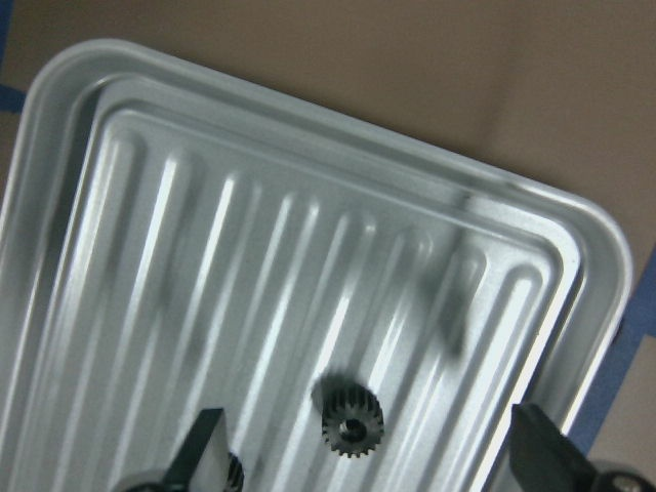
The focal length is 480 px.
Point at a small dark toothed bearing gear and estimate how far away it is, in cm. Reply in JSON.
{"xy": [352, 419], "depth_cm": 16.4}
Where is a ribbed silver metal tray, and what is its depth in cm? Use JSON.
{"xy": [227, 243], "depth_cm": 16.6}
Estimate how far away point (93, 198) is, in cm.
16.4
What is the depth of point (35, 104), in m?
0.15
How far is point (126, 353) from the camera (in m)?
0.17
